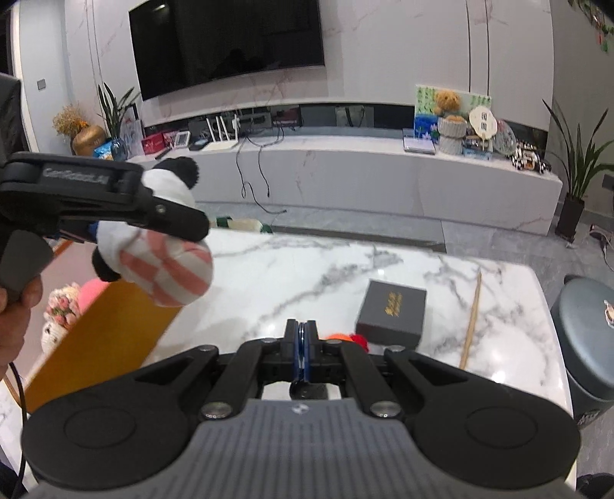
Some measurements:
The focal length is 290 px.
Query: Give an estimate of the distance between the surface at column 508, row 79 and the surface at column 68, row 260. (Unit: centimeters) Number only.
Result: 174.2
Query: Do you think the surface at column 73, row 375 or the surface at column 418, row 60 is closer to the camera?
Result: surface at column 73, row 375
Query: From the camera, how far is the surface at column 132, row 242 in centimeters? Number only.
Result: 14.7
